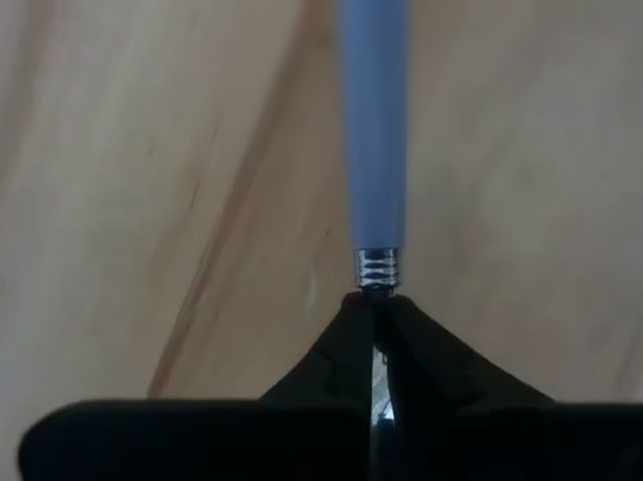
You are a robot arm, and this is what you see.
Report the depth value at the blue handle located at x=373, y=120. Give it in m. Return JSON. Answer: {"result_m": 0.100}
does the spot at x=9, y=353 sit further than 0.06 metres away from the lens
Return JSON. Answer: {"result": true}
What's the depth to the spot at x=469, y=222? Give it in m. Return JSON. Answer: {"result_m": 0.133}
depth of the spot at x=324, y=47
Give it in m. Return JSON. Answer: {"result_m": 0.134}
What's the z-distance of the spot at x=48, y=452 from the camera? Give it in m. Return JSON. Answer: {"result_m": 0.036}
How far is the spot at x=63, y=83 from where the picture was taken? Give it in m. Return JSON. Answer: {"result_m": 0.136}
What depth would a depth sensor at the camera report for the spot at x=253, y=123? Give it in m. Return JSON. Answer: {"result_m": 0.135}
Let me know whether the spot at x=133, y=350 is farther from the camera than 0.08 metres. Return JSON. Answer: {"result": true}
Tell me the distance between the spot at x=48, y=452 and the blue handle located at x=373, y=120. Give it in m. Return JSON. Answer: {"result_m": 0.086}
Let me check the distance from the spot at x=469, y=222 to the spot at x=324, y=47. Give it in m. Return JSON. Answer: {"result_m": 0.070}
